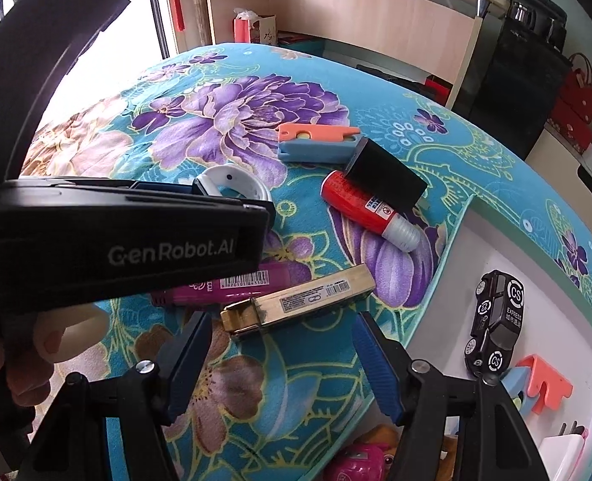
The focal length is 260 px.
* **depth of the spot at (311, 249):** 16 cm
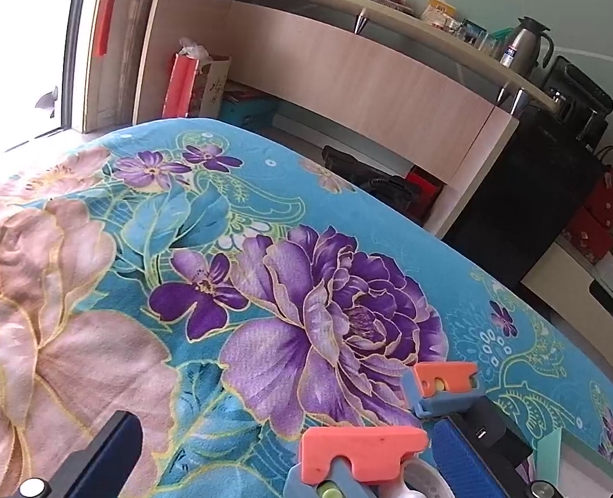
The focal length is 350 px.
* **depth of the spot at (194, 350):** 19 cm
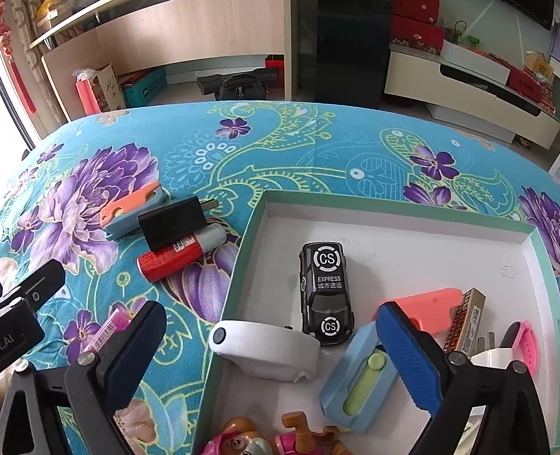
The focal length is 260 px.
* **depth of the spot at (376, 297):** 18 cm
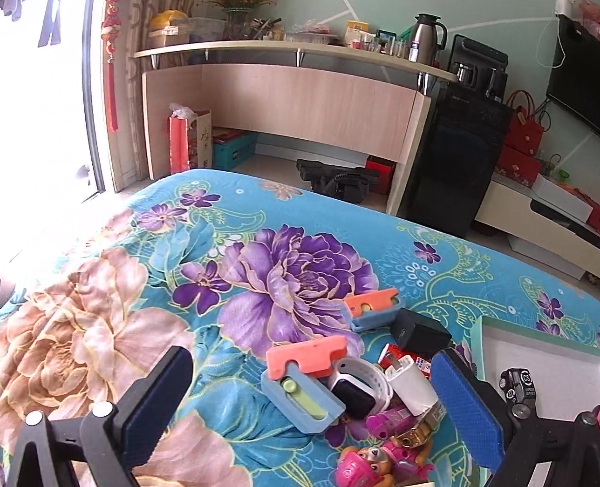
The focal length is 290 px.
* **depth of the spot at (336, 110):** 135 cm
